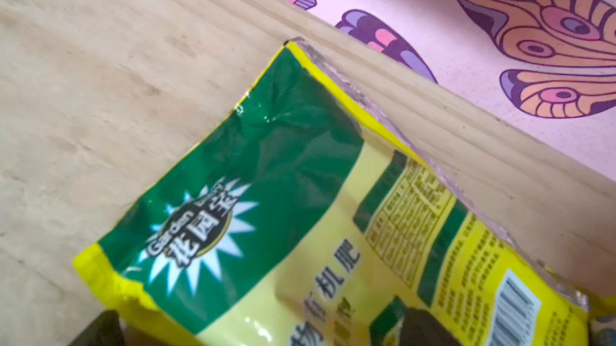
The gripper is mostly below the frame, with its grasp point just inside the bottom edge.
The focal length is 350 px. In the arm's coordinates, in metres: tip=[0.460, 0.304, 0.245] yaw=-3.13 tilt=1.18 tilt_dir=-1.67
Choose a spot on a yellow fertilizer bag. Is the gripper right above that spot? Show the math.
Yellow fertilizer bag: pixel (272, 260)
Spot straight below the gripper: (267, 332)
Error right in the image ≈ -0.002 m
Error up in the image ≈ 0.013 m
Image right, in the arm's axes = (cos(yaw), sin(yaw)) = (cos(-3.13), sin(-3.13)) = (-1.000, -0.012)
Image up, in the arm's axes = (-sin(yaw), cos(yaw)) = (0.012, -1.000)
Move = error right × image right + error up × image up = -0.002 × (-1.000, -0.012) + 0.013 × (0.012, -1.000) = (0.002, -0.013) m
Target = tip + move = (0.460, 0.304) + (0.002, -0.013) = (0.462, 0.291) m
Distance to move = √(0.002² + (-0.013)²) = 0.013 m
Lined up (within 0.02 m)? 0.013 < 0.02, so yes
